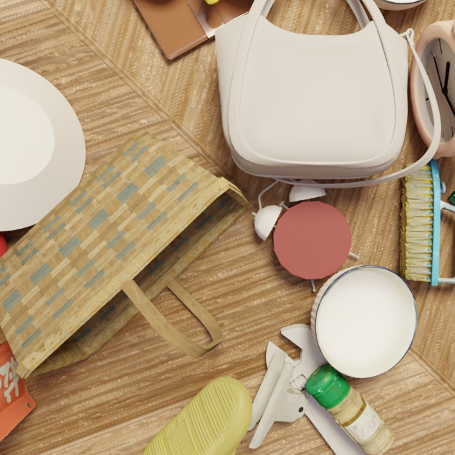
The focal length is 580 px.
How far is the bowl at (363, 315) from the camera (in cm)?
62.5
